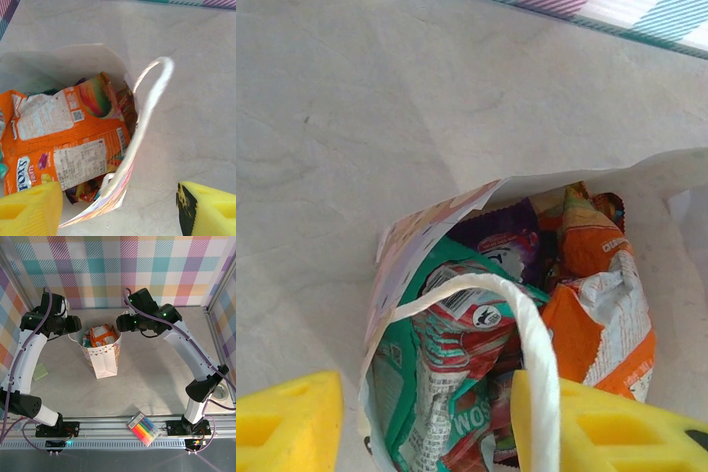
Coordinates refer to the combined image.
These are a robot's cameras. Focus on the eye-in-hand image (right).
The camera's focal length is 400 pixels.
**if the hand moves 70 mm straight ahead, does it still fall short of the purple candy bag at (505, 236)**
yes

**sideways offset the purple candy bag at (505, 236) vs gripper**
right by 4.7 cm

